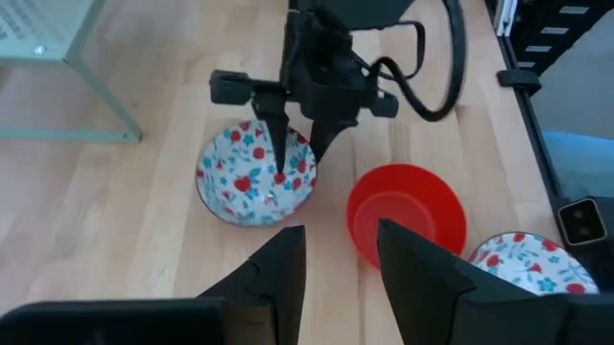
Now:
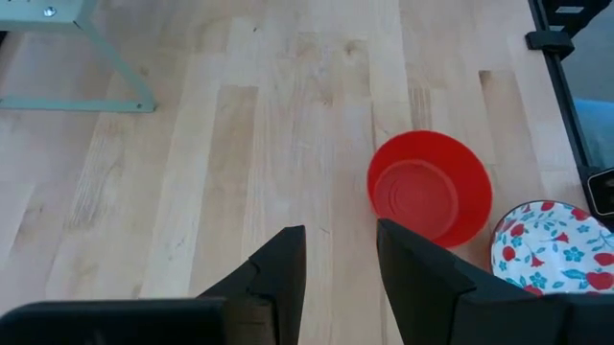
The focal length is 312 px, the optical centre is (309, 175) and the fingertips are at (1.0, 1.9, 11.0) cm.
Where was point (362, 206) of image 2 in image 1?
[342, 238]
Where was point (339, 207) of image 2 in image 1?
[319, 238]
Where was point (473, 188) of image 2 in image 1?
[449, 218]
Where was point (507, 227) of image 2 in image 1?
[481, 258]
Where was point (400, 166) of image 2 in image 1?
[379, 197]
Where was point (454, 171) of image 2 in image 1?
[431, 202]
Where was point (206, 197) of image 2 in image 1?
[188, 228]
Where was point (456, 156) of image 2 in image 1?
[432, 188]
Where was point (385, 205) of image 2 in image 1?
[365, 235]
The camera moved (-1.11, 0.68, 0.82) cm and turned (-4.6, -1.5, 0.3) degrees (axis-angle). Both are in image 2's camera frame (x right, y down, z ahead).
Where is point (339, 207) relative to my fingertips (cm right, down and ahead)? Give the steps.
In image 1: (319, 238)
Lens distortion: small, but the parallax is too slight for a reliable depth
Depth by eye: about 33.1 cm
Right of the camera = (x - centre x) * depth / focal length = (339 - 309) * 33.1 / 312 = 3.2 cm
Down from the camera = (y - centre y) * depth / focal length = (207 - 175) * 33.1 / 312 = 3.4 cm
From the fingertips = (right, down, depth) - fingertips = (3.2, 3.4, 33.1) - (1.0, 1.9, 11.0) = (2.2, 1.5, 22.1) cm
Would closing now pinch that exact spot? no
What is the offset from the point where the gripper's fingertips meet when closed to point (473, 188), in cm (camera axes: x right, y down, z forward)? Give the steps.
In image 1: (449, 218)
Lens distortion: small
Without the rotation = (449, 218) rotated by (4.6, 1.5, -0.3) degrees = (458, 192)
Shift in x = 458 - 473 = -15 px
Pixels from centre = 458 - 309 = 149 px
Depth = (focal length * move right - pixels from centre * move ahead) / shift = (312 * (-1.11) - 149 * 0.82) / (-15) = (-346.32 - 122.18) / (-15) = -468.5 / (-15) = 31.2 cm
Right of the camera = (x - centre x) * depth / focal length = (473 - 309) * 31.2 / 312 = 16.4 cm
Down from the camera = (y - centre y) * depth / focal length = (188 - 175) * 31.2 / 312 = 1.3 cm
From the fingertips = (right, down, depth) - fingertips = (16.4, 1.3, 31.2) - (1.0, 1.9, 11.0) = (15.4, -0.6, 20.2) cm
Would closing now pinch that exact spot? no
